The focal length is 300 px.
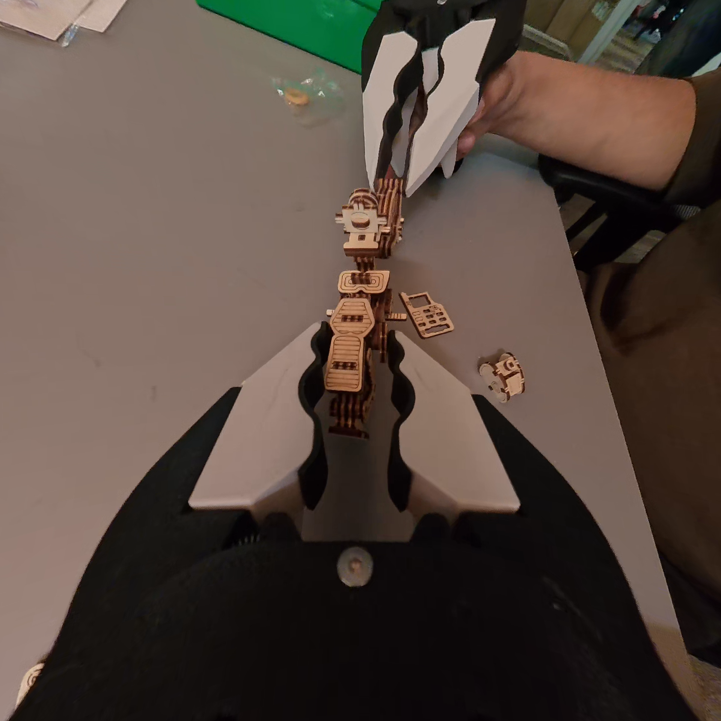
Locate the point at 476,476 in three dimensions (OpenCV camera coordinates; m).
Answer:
(0.027, 0.027, 0.069)

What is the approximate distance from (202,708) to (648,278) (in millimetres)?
426

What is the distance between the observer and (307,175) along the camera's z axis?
240 mm

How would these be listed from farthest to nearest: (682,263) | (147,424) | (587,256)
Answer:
1. (587,256)
2. (682,263)
3. (147,424)

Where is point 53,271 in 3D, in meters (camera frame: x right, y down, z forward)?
(-0.161, -0.047, 0.159)

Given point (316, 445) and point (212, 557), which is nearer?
point (212, 557)

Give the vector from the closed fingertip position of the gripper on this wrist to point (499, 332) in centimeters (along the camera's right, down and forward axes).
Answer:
(10.4, -0.6, 7.4)

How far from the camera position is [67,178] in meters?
0.18

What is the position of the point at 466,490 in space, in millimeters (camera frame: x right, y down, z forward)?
(23, 29, 66)

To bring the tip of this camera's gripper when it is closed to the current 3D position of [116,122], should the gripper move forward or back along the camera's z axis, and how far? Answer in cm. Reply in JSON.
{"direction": "forward", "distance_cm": 5.7}

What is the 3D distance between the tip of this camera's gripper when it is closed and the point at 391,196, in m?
0.08

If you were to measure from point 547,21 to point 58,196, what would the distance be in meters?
4.61

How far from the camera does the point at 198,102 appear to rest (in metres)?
0.24

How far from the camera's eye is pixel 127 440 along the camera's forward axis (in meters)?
0.14

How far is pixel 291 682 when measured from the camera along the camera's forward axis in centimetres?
3.9

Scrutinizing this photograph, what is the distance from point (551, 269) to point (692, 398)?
14.5 cm

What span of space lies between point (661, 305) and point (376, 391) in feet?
0.97

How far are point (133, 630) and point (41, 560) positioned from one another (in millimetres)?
120

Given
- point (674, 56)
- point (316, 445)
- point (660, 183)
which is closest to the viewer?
point (316, 445)

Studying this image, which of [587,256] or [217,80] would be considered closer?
[217,80]

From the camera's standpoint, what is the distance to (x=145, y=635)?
0.04m

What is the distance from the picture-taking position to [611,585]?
0.05 meters

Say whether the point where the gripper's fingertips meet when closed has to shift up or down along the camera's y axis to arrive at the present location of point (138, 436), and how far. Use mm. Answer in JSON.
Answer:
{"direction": "down", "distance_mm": 49}

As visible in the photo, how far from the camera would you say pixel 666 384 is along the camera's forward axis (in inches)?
9.48

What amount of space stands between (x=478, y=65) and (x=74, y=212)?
240mm

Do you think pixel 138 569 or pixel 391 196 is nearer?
pixel 138 569

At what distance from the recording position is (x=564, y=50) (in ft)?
9.74
